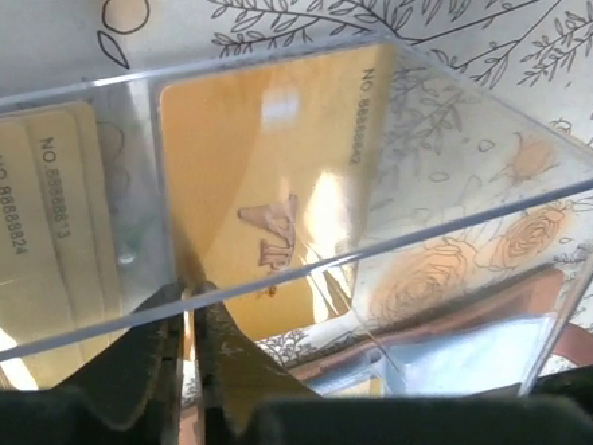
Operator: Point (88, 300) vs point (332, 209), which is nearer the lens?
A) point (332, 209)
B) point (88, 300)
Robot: B) point (88, 300)
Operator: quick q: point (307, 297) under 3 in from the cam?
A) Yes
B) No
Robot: B) No
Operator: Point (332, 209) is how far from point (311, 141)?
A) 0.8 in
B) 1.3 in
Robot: A) 0.8 in
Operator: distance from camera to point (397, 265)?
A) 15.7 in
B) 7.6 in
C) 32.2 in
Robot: B) 7.6 in
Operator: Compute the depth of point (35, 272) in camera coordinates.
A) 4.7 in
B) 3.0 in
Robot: A) 4.7 in
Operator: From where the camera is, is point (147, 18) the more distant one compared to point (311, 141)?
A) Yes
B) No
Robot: B) No
